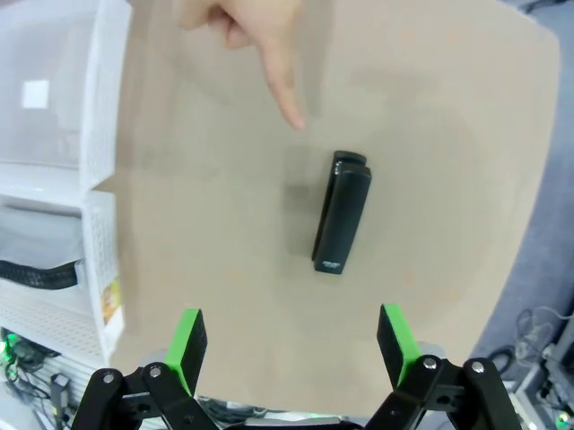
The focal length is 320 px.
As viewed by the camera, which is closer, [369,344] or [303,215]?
[303,215]

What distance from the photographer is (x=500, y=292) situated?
1.182 feet

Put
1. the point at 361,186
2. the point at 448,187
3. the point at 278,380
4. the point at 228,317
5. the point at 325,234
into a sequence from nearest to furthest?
1. the point at 361,186
2. the point at 325,234
3. the point at 448,187
4. the point at 228,317
5. the point at 278,380

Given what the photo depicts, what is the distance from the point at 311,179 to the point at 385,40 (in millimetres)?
161

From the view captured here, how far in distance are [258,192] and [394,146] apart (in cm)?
14.5

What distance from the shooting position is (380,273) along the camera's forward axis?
0.354m

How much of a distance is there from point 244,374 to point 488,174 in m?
0.399

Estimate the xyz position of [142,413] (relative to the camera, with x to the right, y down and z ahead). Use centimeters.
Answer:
(-4.6, 6.1, 8.3)

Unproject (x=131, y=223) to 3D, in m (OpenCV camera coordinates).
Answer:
(-0.179, 0.004, 0.344)

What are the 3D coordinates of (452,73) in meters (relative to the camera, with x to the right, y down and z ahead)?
(0.170, -0.151, 0.282)

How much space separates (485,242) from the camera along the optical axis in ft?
1.113

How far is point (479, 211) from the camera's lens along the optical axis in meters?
0.327

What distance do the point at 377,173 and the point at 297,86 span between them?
0.117 m

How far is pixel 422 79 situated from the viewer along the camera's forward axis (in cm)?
28.6

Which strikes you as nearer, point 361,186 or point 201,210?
point 361,186

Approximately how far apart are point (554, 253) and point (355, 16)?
1717mm

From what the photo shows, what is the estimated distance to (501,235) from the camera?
0.335 metres

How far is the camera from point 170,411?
0.251 feet

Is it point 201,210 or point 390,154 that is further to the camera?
point 201,210

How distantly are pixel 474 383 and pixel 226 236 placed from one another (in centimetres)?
29.5

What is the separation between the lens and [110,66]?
26.1 centimetres

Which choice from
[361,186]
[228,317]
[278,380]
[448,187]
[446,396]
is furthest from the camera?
[278,380]

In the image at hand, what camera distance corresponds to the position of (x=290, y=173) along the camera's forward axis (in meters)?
0.322
